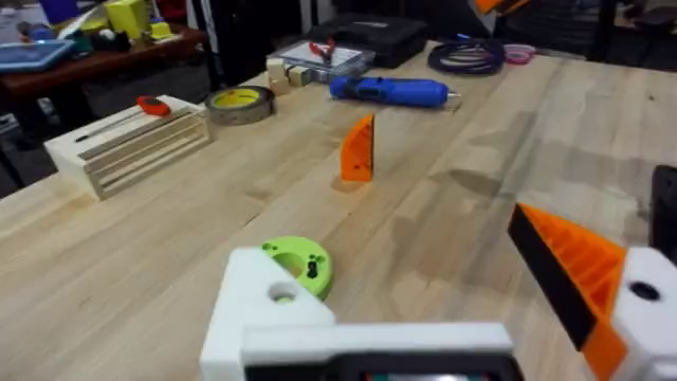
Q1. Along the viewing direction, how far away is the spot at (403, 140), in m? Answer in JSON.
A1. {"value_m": 0.577}

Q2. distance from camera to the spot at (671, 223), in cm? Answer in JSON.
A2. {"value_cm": 38.9}

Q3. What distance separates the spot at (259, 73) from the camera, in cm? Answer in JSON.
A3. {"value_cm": 242.2}

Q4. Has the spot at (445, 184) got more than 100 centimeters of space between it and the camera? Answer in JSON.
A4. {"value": false}

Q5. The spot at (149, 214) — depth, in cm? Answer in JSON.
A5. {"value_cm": 46.4}

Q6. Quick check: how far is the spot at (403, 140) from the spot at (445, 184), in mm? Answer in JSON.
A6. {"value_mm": 121}

